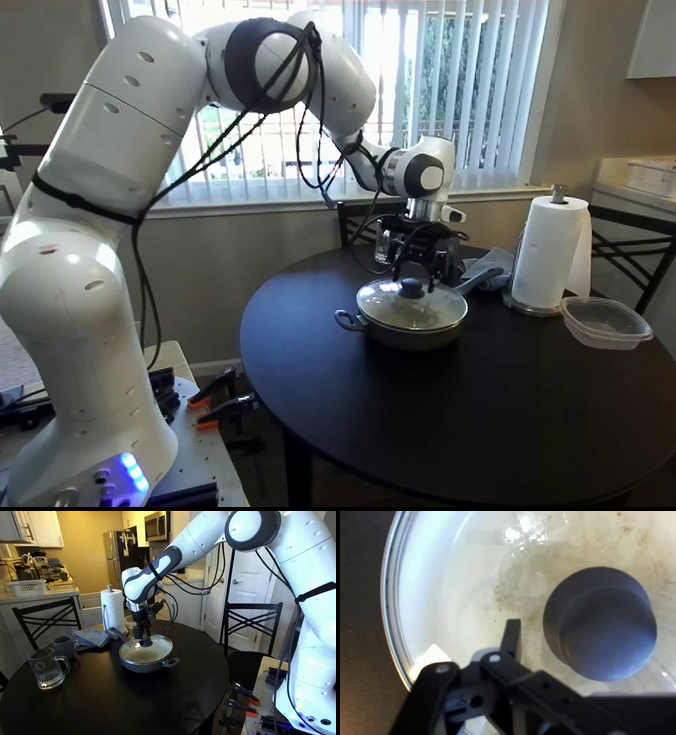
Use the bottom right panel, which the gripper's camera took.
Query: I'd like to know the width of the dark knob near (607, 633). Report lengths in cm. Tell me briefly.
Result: Maybe 6.3 centimeters.
